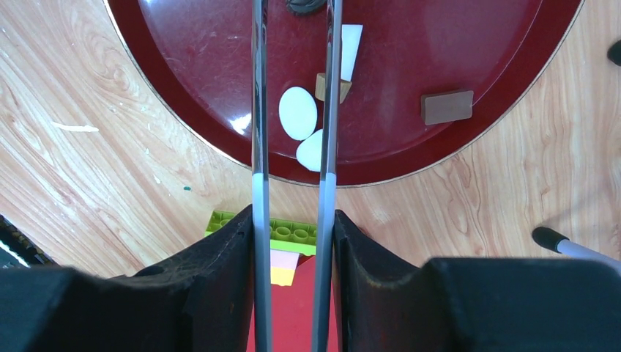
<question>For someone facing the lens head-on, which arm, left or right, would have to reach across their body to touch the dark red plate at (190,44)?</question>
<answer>left</answer>
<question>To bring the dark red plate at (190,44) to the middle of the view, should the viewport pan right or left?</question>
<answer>left</answer>
